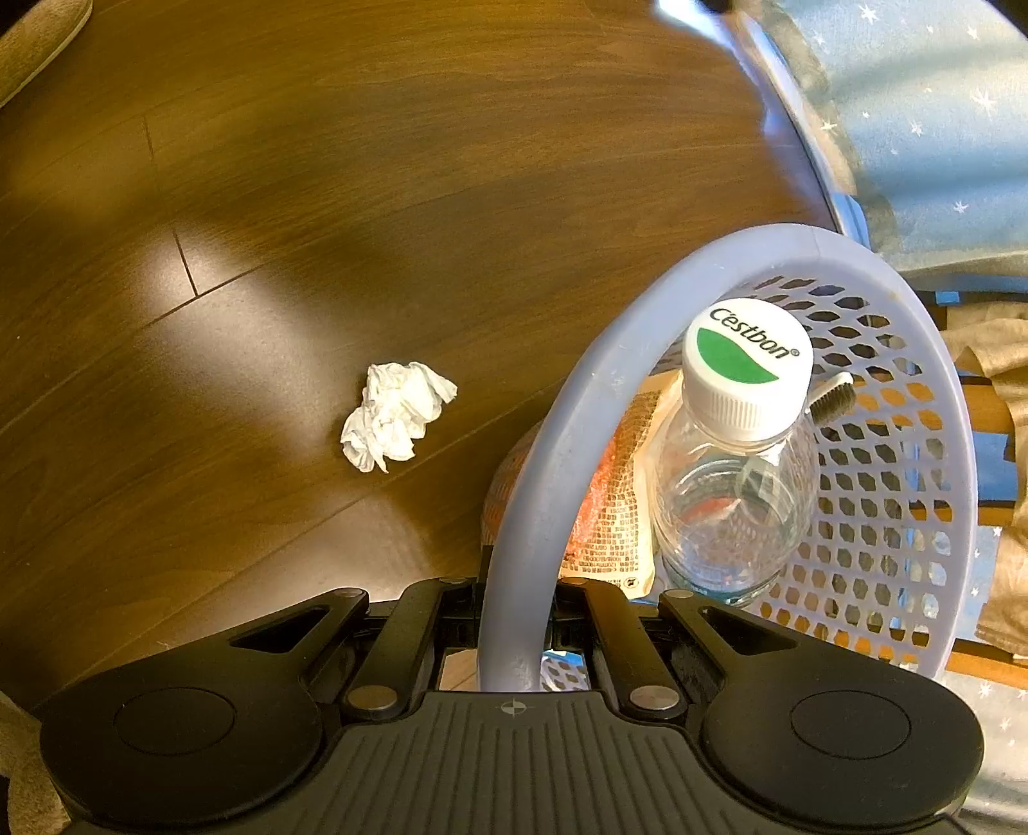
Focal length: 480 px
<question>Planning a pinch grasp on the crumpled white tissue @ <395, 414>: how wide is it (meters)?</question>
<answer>0.040 m</answer>
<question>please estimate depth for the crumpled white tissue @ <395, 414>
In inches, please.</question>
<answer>9.6 in</answer>
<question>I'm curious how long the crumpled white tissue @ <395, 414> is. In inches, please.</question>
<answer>2.5 in</answer>
